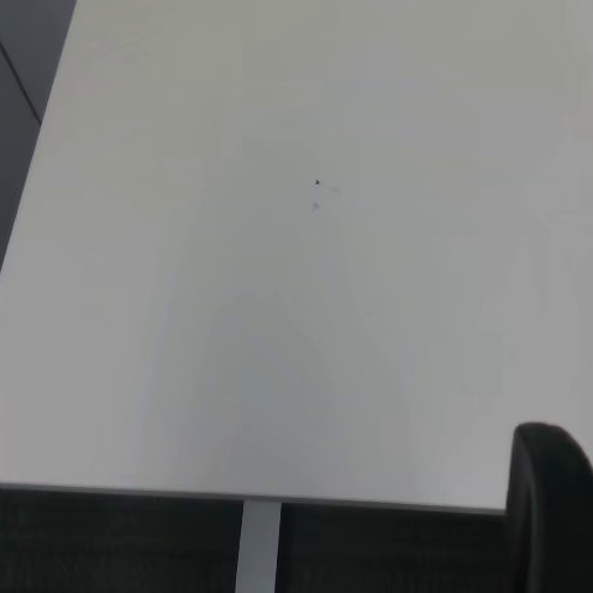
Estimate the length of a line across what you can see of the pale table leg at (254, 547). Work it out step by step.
True span ≈ 5.7 cm
Edges: (240, 546), (277, 549)
Apparent span = √((277 − 240)² + (549 − 546)²) = 37 px
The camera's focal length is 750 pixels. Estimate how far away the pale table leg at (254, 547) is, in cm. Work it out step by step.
Distance = focal length × true span ÷ apparent span = 750 × 5.7 ÷ 37 = 115.5 cm
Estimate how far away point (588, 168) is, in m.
0.57
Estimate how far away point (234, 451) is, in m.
0.47
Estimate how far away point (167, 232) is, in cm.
54.6
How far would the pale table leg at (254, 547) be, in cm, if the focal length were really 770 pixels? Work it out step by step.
Distance = focal length × true span ÷ apparent span = 770 × 5.7 ÷ 37 = 118.6 cm
